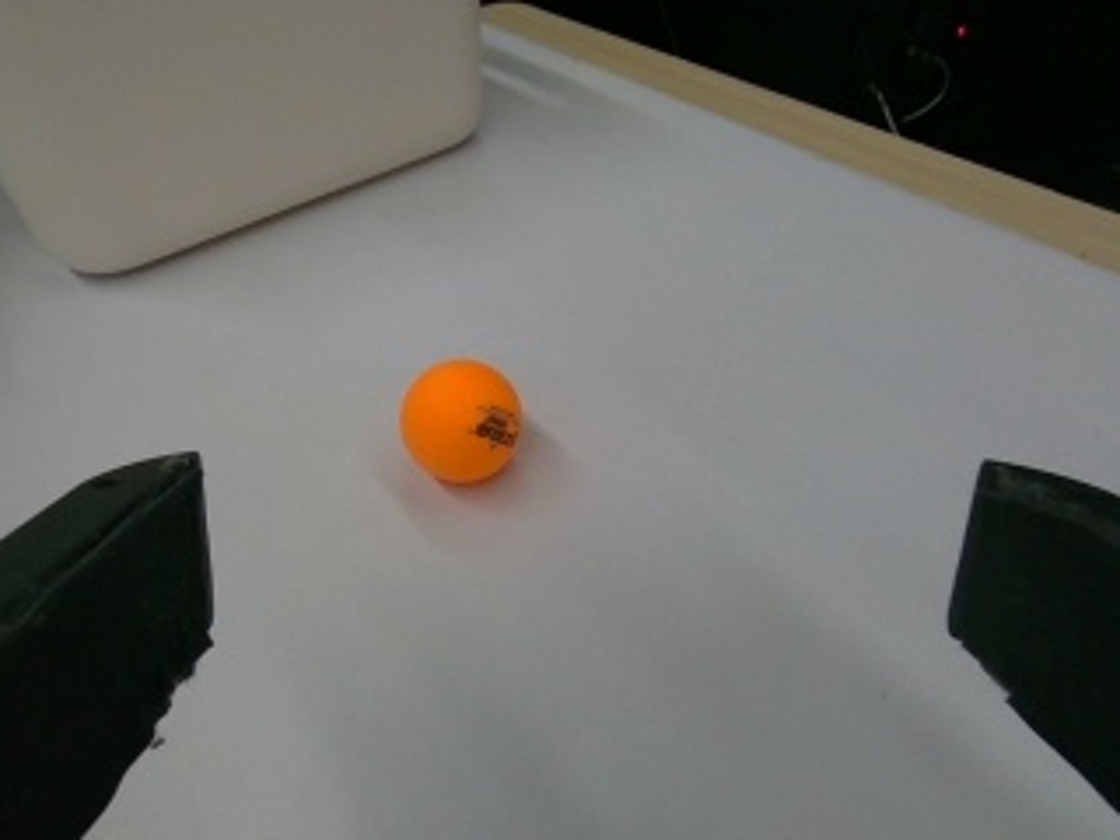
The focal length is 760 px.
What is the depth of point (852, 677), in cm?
20.2
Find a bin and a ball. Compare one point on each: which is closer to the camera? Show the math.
Bin: pixel (197, 106), depth: about 33.0 cm
Ball: pixel (463, 421), depth: about 23.4 cm
Comparison: 23.4 < 33.0
Closer to the camera: ball
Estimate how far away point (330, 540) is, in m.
0.25
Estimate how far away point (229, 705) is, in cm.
20.9
